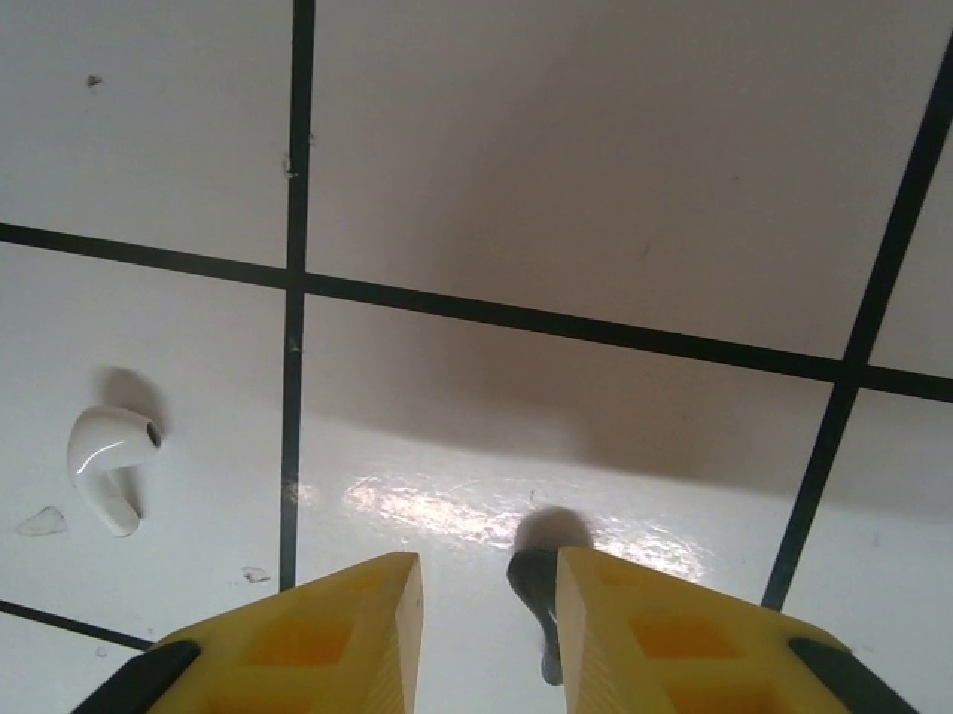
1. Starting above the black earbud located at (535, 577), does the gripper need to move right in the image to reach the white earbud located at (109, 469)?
No.
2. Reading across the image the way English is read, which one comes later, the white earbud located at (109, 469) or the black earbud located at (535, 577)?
The black earbud.
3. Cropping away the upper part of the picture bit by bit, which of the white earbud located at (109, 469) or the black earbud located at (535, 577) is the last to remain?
The black earbud.
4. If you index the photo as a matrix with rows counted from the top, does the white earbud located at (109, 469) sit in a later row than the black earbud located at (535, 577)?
No.
